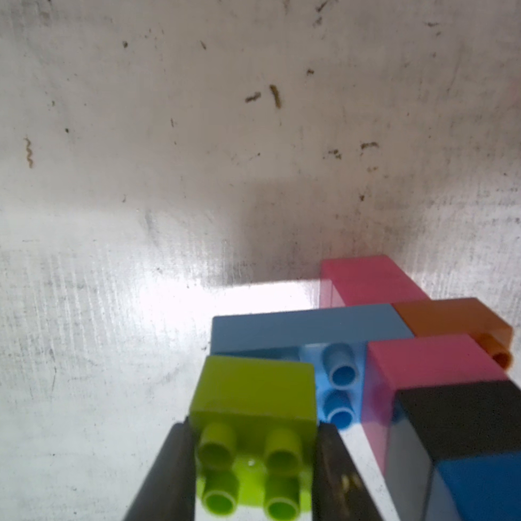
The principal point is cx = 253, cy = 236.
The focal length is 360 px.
Please provide the camera-relative position of the light blue crossbar as an (x, y, z) triple in millimeters, using the convention x right, y down, z forward.
(15, 27, 119)
